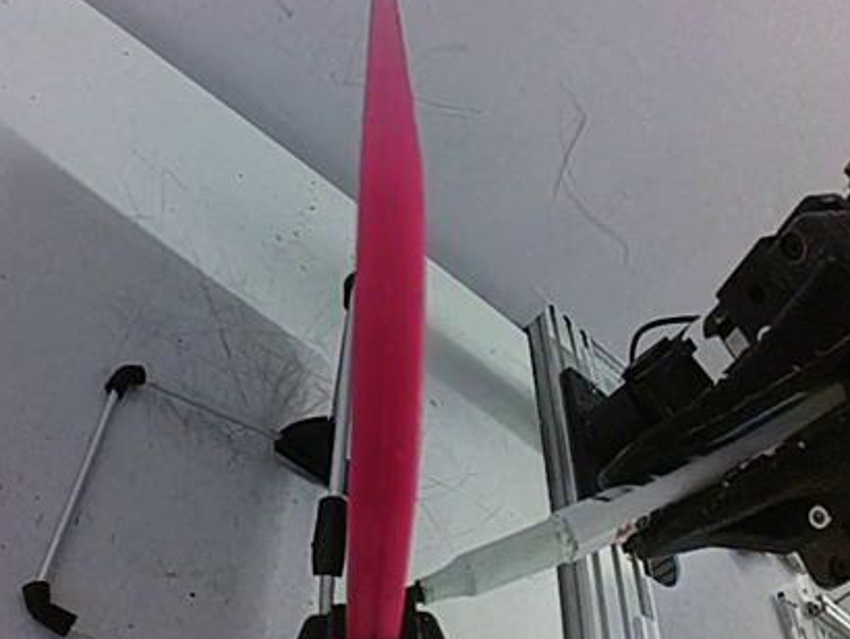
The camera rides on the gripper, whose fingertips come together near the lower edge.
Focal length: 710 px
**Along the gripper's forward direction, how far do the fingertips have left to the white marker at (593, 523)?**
0.027 metres

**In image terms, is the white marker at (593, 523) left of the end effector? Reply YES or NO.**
NO

